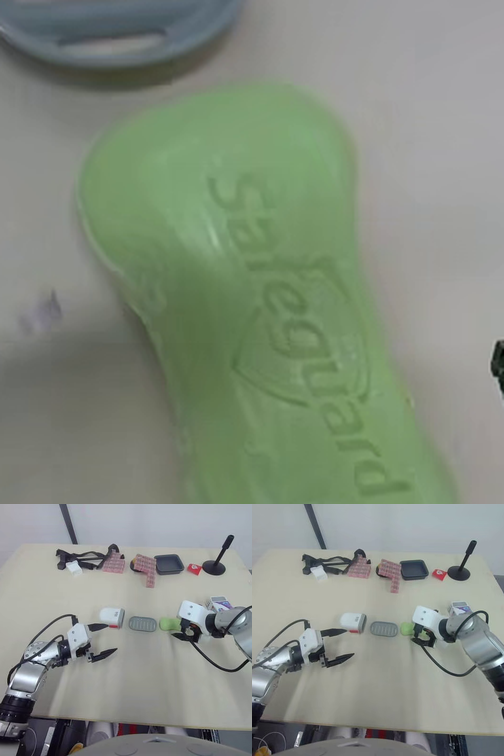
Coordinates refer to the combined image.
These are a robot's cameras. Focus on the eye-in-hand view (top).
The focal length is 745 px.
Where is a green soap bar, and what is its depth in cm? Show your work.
Pixel: (266, 362)
Endpoints: (168, 393), (382, 327)
Apparent size = sqrt((382 - 168)^2 + (393 - 327)^2) = 224 px
True size ≈ 3.7 cm
Distance = focal length * true size / apparent size = 745 * 3.7 / 224 = 12.3 cm
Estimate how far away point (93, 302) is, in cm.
12.2
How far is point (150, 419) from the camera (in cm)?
11.6
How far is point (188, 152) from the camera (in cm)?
12.7
